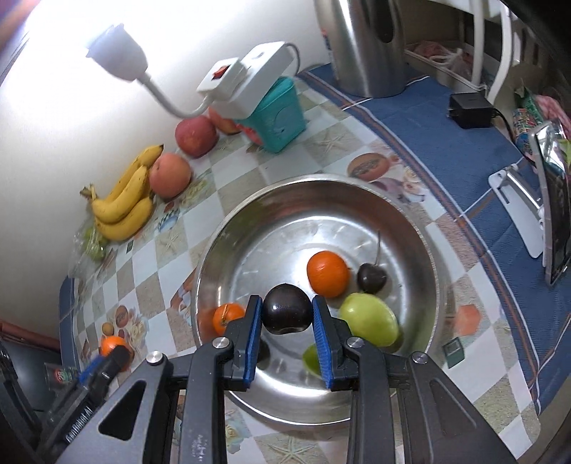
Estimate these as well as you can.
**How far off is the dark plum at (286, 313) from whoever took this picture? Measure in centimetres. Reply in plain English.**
Along the camera's viewing axis, the dark plum at (286, 313) is 10.8 centimetres out.

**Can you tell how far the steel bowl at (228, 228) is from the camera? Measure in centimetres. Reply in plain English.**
The distance between the lens and the steel bowl at (228, 228) is 22.6 centimetres.

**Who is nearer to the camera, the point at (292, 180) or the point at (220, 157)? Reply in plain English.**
The nearer to the camera, of the point at (292, 180) and the point at (220, 157), is the point at (292, 180).

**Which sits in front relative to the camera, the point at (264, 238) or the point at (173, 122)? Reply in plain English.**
Of the point at (264, 238) and the point at (173, 122), the shallower in depth is the point at (264, 238).

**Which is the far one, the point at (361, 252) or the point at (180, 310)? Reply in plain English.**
Checking the point at (361, 252) against the point at (180, 310), the farther from the camera turns out to be the point at (180, 310).

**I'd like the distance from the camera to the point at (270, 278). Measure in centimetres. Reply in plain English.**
The distance between the lens and the point at (270, 278) is 22.2 centimetres.

